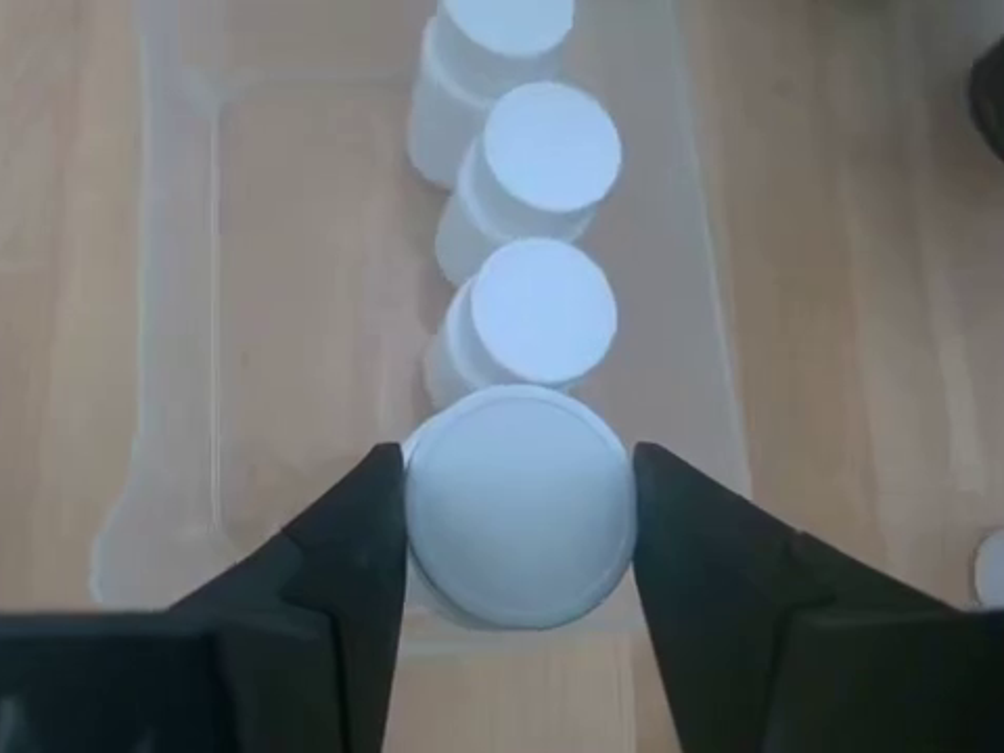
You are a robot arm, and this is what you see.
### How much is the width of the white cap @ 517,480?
About 1.2 inches.

